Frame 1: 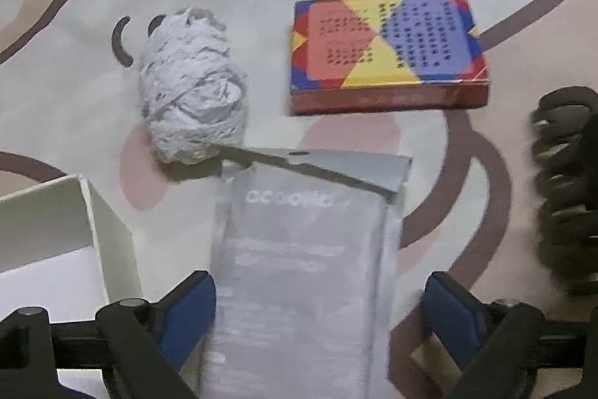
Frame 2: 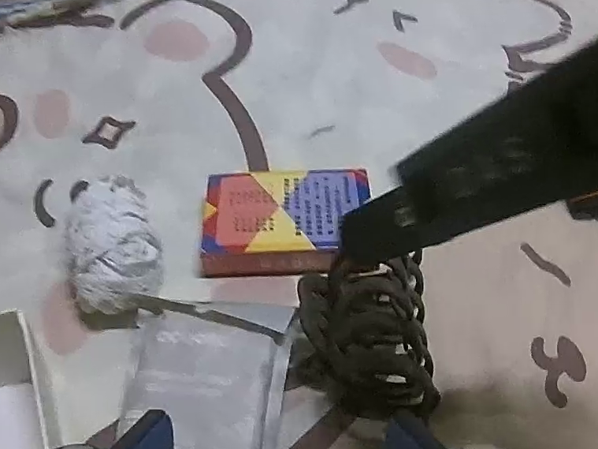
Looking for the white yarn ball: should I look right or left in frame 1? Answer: left
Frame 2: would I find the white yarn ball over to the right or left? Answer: left
